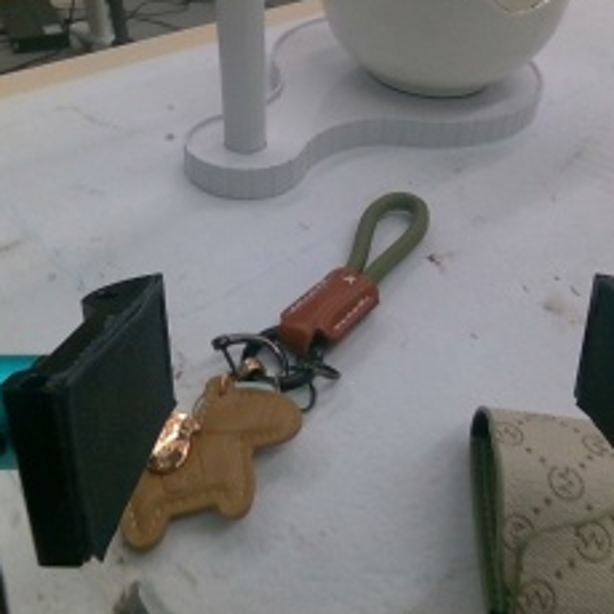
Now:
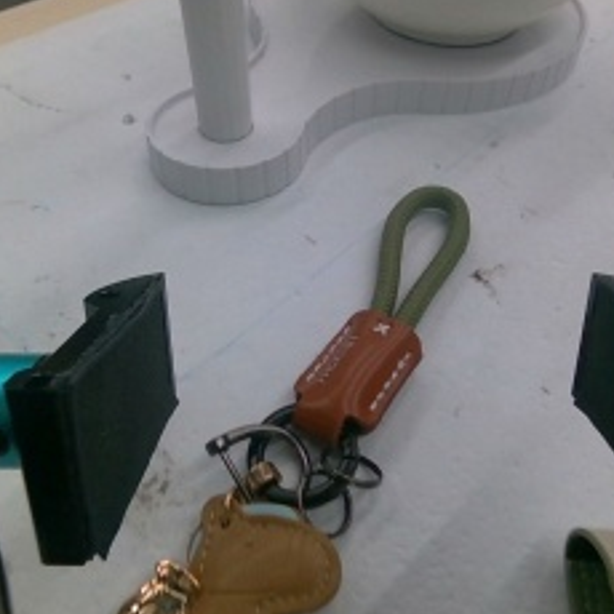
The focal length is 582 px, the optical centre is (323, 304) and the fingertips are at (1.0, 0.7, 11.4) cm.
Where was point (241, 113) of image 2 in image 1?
[258, 133]
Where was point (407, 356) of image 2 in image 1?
[366, 298]
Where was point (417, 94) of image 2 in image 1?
[399, 130]
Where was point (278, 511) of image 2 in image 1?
[260, 385]
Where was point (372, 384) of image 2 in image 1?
[339, 314]
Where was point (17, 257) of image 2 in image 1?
[78, 224]
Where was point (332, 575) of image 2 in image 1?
[295, 423]
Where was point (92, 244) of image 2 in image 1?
[135, 218]
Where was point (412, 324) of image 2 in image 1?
[374, 280]
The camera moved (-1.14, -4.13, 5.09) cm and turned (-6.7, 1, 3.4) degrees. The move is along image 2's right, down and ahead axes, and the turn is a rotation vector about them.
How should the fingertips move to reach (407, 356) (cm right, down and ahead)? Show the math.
Same point in image 1: (366, 298)
Lens distortion: small
Without the rotation = (366, 298) rotated by (6.7, -1, -3.4) degrees = (354, 227)
Disparity in y = 227 − 356 = -129 px
Pixels from centre = 227 − 304 = -77 px
Depth = (focal length × move down − pixels from centre × move ahead) / disparity = (582 × (-4.13) − (-77) × 5.09) / (-129) = (-2403.66 − (-391.93)) / (-129) = -2011.73 / (-129) = 15.6 cm
Right of the camera = (x − centre x) × depth / focal length = (407 − 323) × 15.6 / 582 = 2.3 cm
Down from the camera = (y − centre y) × depth / focal length = (356 − 304) × 15.6 / 582 = 1.4 cm
Offset = (right, down, depth) − fingertips = (2.3, 1.4, 15.6) − (1.0, 0.7, 11.4) = (1.3, 0.7, 4.2) cm
Between the fingers? no
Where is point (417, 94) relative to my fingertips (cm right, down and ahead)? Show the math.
Same point in image 1: (399, 130)
Lens distortion: small
Without the rotation = (399, 130) rotated by (6.7, -1, -3.4) degrees = (379, 49)
Disparity in y = 49 − 94 = -45 px
Pixels from centre = 49 − 304 = -255 px
Depth = (focal length × move down − pixels from centre × move ahead) / disparity = (582 × (-4.13) − (-255) × 5.09) / (-45) = (-2403.66 − (-1297.95)) / (-45) = -1105.71 / (-45) = 24.6 cm
Right of the camera = (x − centre x) × depth / focal length = (417 − 323) × 24.6 / 582 = 4.0 cm
Down from the camera = (y − centre y) × depth / focal length = (94 − 304) × 24.6 / 582 = -8.9 cm
Offset = (right, down, depth) − fingertips = (4.0, -8.9, 24.6) − (1.0, 0.7, 11.4) = (3.0, -9.6, 13.2) cm
Between the fingers? no
